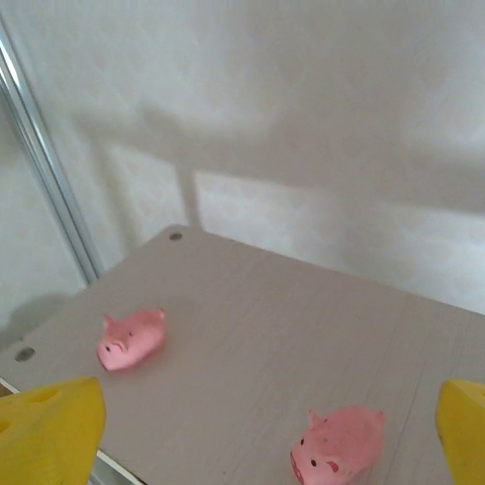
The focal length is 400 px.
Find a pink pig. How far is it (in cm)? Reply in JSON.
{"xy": [338, 441], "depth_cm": 18.9}
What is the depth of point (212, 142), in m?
0.466
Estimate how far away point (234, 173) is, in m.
0.477
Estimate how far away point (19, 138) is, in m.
0.605
